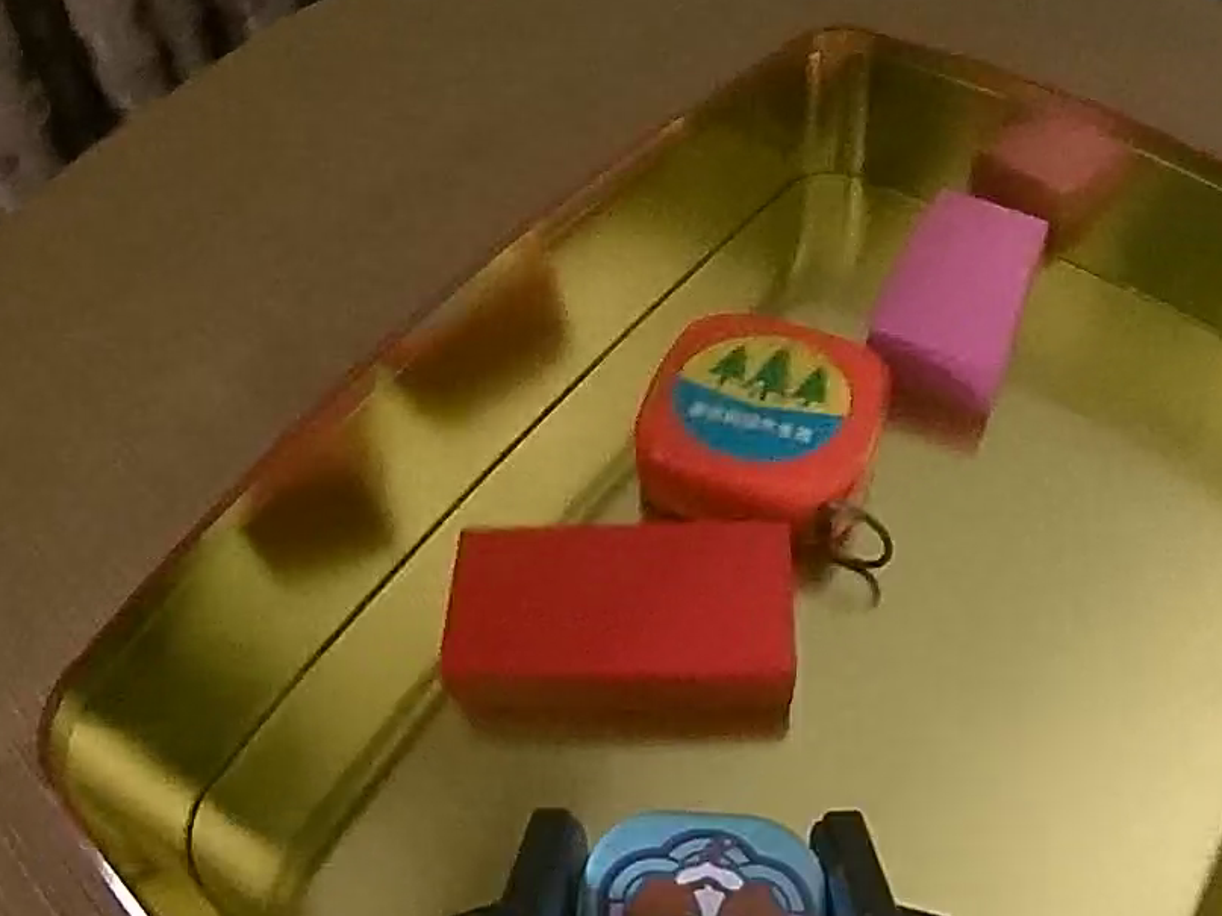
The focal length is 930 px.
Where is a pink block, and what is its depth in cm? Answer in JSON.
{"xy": [956, 289], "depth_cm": 18.6}
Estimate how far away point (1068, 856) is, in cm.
13.9
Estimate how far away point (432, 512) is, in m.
0.179
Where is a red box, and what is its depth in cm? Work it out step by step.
Pixel: (561, 616)
Endpoints: (447, 620), (792, 620)
Apparent span = 792 − 447 = 345 px
Actual span ≈ 5.6 cm
Depth = focal length × actual span / apparent span = 930 × 5.6 / 345 = 15.1 cm
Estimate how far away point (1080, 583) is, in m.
0.162
